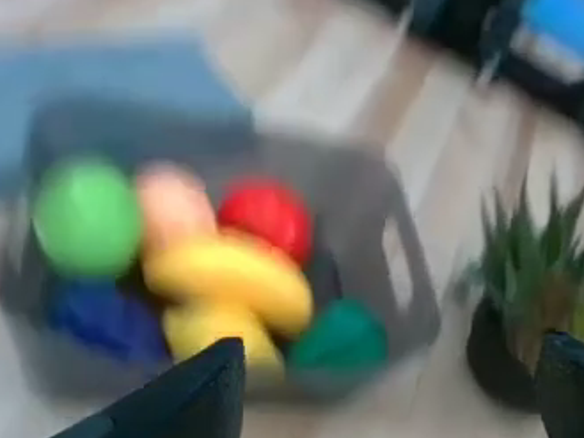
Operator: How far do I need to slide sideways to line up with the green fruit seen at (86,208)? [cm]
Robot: left by 11.9 cm
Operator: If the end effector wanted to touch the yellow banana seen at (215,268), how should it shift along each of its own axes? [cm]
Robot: left by 6.9 cm, then down by 4.5 cm, then forward by 16.7 cm
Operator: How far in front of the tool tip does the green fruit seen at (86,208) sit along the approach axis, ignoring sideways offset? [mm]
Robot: 145 mm
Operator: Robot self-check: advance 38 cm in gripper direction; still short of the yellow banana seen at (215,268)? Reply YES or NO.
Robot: NO
